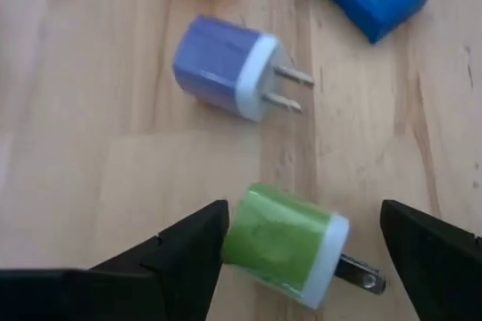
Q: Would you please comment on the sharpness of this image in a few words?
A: Soft and somewhat blurry.
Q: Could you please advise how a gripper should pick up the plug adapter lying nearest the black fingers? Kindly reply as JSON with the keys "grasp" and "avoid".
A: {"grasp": "Close the fingers gently on opposite sides of the plastic body", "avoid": "Squeezing or bending the metal prongs"}
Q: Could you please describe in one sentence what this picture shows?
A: A robot gripper's black fingers are on either side of a green and white plug adapter on a light wooden surface, with a purple-blue and white plug adapter and part of a bright blue object further back.
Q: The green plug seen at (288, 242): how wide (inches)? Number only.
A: 1.3
